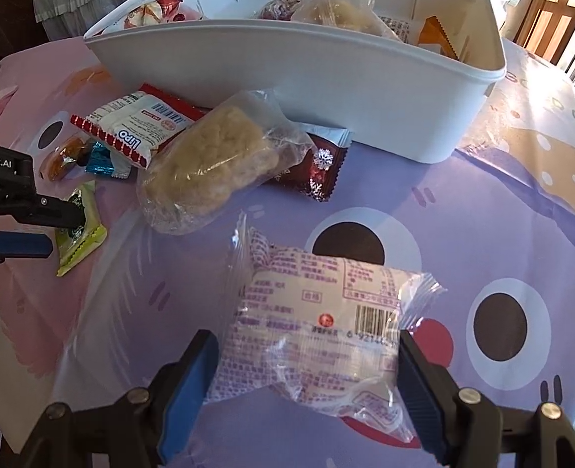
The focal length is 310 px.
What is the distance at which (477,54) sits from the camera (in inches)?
6.04

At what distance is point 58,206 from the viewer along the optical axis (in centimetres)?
15.1

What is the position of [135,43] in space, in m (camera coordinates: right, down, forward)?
(-0.109, -0.136, 0.166)

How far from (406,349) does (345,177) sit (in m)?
0.118

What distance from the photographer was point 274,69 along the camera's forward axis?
156mm

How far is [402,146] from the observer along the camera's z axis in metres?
0.173

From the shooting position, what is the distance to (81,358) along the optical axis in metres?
0.154

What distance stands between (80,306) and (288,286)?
6.40 inches

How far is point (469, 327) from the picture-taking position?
138mm

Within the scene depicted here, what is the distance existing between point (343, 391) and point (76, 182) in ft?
0.851

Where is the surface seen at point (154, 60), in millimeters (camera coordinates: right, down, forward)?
(-97, -127, 182)

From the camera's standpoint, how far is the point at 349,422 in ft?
0.414

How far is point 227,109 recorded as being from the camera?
6.47 inches

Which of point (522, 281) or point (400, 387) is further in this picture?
point (522, 281)

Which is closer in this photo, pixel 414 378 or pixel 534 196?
pixel 414 378
